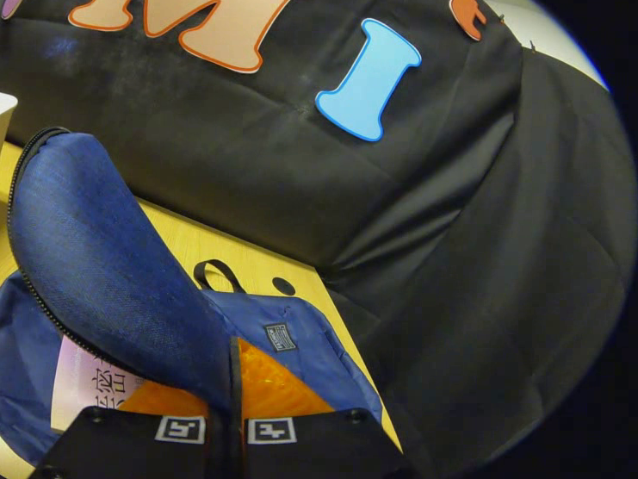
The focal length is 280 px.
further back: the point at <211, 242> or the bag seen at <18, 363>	The point at <211, 242>.
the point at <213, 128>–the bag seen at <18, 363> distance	490 millimeters.
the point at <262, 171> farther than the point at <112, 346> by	451 millimeters.
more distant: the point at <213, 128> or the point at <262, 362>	The point at <213, 128>.
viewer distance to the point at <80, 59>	250 millimeters.
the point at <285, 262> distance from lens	640 millimeters.
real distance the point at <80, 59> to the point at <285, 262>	662 millimeters.
